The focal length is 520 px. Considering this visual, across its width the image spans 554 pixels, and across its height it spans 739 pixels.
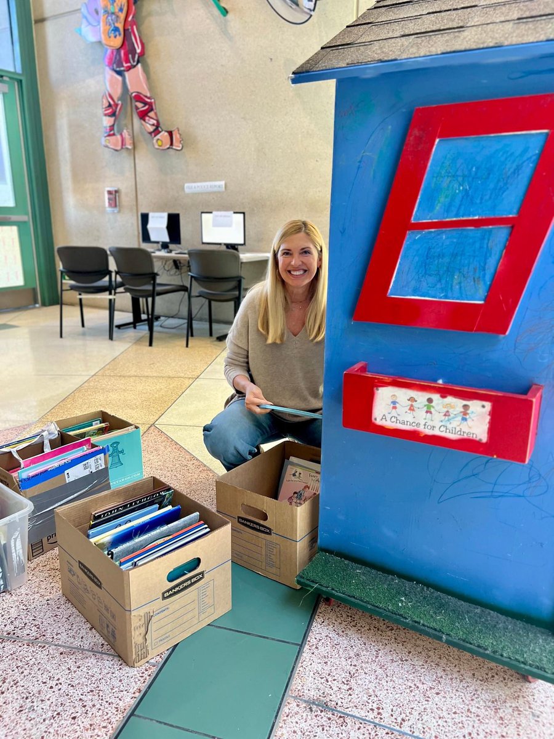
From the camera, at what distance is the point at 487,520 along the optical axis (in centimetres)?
122

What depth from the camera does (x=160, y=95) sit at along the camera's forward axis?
5.57 m

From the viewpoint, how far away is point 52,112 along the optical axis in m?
6.41

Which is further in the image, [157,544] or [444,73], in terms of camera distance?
[157,544]

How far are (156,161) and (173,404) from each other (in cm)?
364

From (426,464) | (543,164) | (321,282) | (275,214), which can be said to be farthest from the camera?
(275,214)

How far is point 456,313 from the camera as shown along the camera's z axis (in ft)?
3.66

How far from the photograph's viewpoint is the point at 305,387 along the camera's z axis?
188 cm

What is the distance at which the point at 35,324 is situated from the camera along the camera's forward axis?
5.71 meters

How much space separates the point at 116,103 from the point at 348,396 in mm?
5801

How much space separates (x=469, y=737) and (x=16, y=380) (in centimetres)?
351

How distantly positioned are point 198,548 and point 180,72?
5475mm

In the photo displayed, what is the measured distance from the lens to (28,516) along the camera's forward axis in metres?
1.54

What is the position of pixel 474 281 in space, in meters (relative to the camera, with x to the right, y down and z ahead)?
(0.41, -0.19, 1.09)

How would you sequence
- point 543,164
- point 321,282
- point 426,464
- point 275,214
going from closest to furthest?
point 543,164 → point 426,464 → point 321,282 → point 275,214

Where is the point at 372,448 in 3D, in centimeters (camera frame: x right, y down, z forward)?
(25, 20, 135)

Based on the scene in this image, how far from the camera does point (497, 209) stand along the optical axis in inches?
41.3

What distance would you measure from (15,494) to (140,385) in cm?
209

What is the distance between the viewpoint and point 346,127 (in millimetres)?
1181

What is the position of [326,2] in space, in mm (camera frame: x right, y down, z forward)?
(438, -3241, 4598)

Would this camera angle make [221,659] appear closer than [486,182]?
No

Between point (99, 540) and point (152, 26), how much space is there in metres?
5.79

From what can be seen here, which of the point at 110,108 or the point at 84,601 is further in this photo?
the point at 110,108
